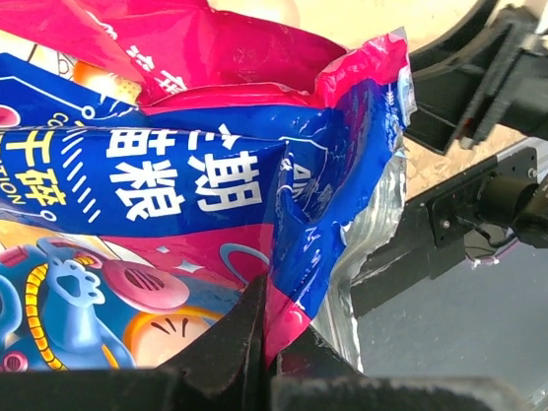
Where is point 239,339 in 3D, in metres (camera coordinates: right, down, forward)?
(-0.007, 0.029, 0.091)

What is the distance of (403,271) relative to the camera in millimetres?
526

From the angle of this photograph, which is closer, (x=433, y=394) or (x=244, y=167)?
(x=433, y=394)

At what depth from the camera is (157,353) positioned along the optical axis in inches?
7.28

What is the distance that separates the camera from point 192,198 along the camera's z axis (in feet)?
0.487

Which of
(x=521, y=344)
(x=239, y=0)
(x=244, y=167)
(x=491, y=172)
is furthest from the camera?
(x=521, y=344)

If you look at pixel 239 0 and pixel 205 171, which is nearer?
pixel 205 171

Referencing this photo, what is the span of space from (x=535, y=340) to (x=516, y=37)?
662 mm

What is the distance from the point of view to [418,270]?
0.538m

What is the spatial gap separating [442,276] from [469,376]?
0.721ft

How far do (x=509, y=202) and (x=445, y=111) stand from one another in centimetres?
26.4

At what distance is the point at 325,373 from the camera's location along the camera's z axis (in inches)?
2.89

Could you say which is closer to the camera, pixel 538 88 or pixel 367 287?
pixel 538 88

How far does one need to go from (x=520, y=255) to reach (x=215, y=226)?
634mm

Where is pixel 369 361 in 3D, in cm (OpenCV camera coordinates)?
(12.5, 20.4, 54.3)

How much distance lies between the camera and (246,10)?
1.209 feet

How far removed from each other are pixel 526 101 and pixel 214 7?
253 mm

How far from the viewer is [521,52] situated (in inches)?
10.48

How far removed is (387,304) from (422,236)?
9.7 cm

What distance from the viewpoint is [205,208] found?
0.489 feet

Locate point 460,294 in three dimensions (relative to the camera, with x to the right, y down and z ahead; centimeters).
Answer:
(26.9, 12.8, 59.2)

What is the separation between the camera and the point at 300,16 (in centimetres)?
38.9

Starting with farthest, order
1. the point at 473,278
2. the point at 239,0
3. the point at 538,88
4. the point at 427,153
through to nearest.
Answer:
the point at 473,278 → the point at 427,153 → the point at 239,0 → the point at 538,88
